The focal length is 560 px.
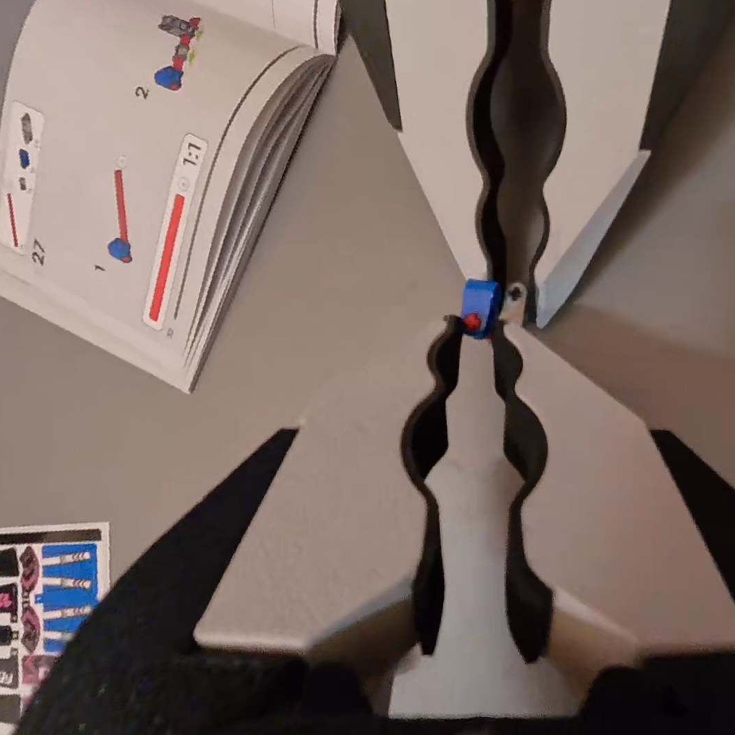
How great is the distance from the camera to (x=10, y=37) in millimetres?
275

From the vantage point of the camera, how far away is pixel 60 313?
0.252 m

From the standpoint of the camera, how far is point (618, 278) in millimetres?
171

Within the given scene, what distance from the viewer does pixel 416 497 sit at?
0.083 meters

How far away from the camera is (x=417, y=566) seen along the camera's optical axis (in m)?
0.072

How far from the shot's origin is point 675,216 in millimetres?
166

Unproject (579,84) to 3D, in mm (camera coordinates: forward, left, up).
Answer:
(122, -50, 65)

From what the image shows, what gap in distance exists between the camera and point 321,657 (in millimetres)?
64

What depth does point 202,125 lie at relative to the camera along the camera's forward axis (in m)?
0.207

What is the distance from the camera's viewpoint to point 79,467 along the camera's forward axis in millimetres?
243

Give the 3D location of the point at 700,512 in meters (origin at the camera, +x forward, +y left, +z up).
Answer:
(0.072, -0.049, -0.021)

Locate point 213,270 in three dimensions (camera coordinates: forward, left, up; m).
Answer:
(0.218, 0.051, 0.034)
